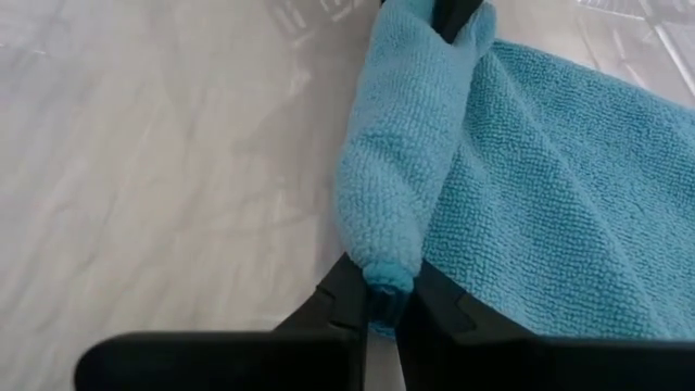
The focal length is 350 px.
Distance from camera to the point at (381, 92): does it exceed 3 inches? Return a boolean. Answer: true
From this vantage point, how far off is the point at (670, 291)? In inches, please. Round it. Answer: approx. 5 inches
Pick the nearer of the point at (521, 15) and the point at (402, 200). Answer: the point at (402, 200)
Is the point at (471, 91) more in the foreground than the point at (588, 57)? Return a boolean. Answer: true
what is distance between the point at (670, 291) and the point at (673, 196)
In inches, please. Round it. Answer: approx. 2 inches
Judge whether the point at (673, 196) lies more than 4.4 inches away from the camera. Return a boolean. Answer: true
